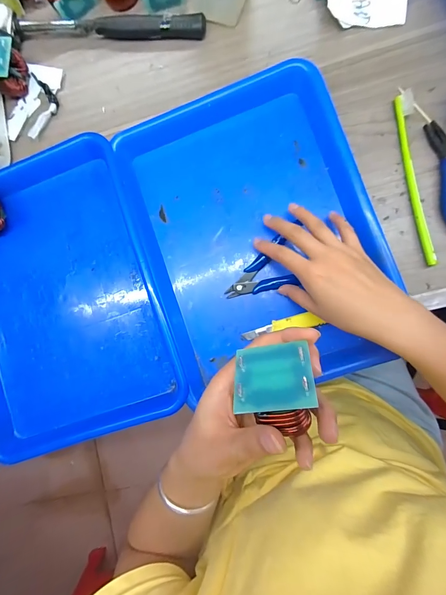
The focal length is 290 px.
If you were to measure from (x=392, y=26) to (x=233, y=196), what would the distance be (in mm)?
258

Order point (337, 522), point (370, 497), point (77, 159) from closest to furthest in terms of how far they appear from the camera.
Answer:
point (337, 522), point (370, 497), point (77, 159)

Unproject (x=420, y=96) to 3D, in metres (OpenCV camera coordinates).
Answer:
(0.222, -0.227, 0.330)

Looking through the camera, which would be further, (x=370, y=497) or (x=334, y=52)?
(x=334, y=52)

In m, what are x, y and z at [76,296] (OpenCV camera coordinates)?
(-0.181, -0.001, 0.363)

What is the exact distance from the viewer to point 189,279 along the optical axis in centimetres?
34.6

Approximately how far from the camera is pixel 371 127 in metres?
0.333

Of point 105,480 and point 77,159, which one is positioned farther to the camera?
point 105,480

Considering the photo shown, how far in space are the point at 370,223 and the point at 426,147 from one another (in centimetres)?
11.7

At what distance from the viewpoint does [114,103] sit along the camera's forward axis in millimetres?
371

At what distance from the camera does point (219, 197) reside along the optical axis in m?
0.349

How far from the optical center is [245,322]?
337 millimetres

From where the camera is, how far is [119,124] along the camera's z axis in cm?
36.9

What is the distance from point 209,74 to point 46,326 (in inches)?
14.68

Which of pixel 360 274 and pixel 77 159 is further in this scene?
pixel 77 159

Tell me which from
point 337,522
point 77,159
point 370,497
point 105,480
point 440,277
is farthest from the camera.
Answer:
point 105,480

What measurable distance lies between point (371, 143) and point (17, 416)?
53.0 cm

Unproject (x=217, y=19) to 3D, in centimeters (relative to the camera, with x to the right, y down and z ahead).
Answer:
(-0.7, -33.2, 35.1)

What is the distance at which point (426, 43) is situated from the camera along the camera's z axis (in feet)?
1.099

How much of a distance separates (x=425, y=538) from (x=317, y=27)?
0.504 m

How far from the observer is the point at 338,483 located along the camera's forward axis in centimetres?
24.7

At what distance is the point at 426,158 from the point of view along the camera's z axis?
0.323 m

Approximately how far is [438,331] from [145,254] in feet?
0.934
